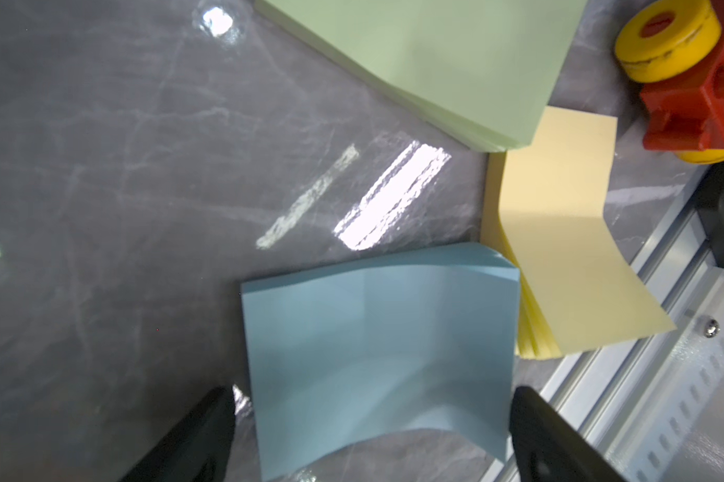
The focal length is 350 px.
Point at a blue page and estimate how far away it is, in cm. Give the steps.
Position in the image: (380, 342)
Edges: (250, 372), (513, 349)
Apparent size = sqrt((513 - 250)**2 + (372 - 349)**2) = 264 px
Actual size ~ 7.0 cm
Distance = focal length * actual size / apparent size = 350 * 7.0 / 264 = 9.3 cm
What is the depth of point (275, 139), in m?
0.092
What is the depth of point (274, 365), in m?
0.095
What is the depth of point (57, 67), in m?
0.074
